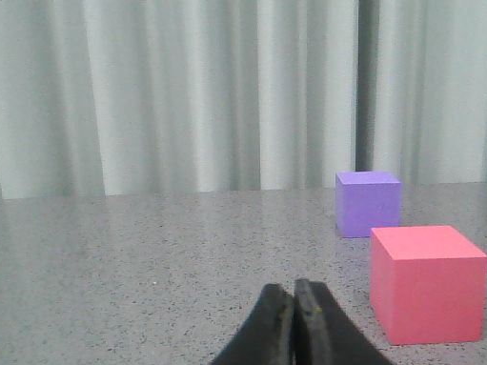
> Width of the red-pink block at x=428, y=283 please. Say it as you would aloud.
Eight centimetres.
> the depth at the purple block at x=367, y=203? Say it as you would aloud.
Fifty centimetres.
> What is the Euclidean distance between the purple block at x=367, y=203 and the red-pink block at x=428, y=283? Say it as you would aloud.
Twenty-one centimetres.
